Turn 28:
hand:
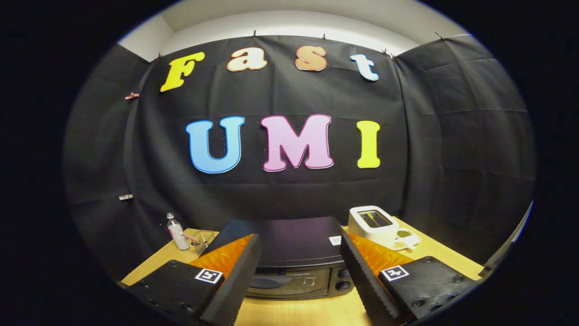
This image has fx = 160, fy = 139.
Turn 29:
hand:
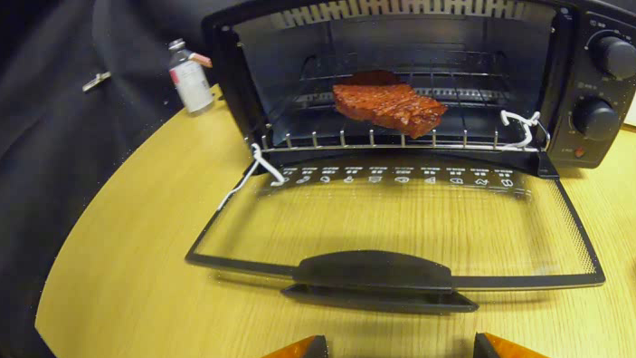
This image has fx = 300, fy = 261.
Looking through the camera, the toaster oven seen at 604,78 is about 12.6 cm away.
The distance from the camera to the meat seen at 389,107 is 20.2 cm.
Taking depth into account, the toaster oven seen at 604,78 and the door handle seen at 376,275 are 22.5 cm apart.
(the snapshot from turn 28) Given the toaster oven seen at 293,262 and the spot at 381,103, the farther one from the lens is the spot at 381,103.
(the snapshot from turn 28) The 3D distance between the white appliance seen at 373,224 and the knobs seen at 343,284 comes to 24.5 cm.
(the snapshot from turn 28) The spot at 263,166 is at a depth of 79.0 cm.
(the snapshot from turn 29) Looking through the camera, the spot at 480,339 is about 10.8 cm away.
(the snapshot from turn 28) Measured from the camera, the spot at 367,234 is 38.0 cm away.
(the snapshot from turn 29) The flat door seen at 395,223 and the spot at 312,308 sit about 9.5 cm from each other.
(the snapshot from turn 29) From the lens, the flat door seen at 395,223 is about 21.5 cm away.
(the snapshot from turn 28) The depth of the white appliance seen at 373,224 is 40.7 cm.
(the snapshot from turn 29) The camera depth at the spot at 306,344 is 12.9 cm.
